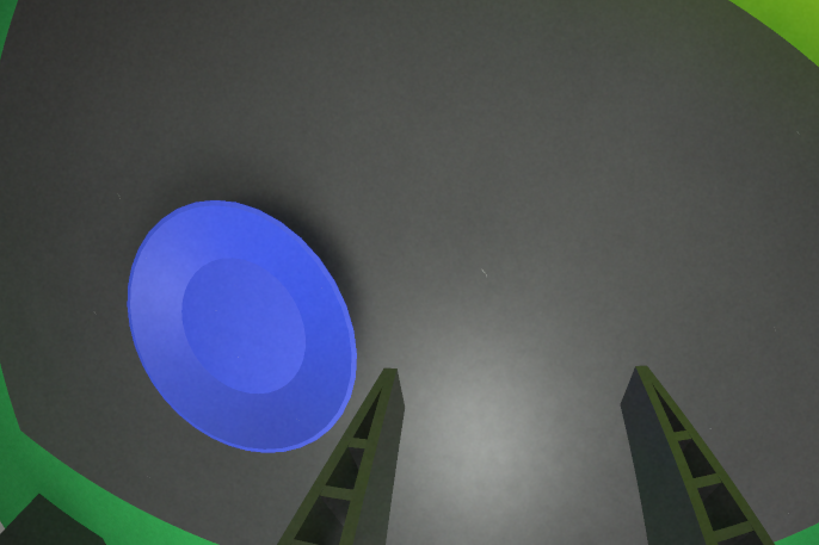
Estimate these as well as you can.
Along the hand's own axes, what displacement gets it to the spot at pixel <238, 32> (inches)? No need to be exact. 6 inches to the left; 4 inches up; 6 inches forward
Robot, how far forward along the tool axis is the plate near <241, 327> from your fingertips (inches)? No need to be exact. Approx. 4 inches
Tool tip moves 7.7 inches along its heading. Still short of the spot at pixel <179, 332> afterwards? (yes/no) No
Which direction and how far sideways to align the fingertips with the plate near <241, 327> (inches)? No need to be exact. 6 inches to the left
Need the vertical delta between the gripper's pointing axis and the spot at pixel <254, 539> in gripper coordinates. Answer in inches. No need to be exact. 11 inches down
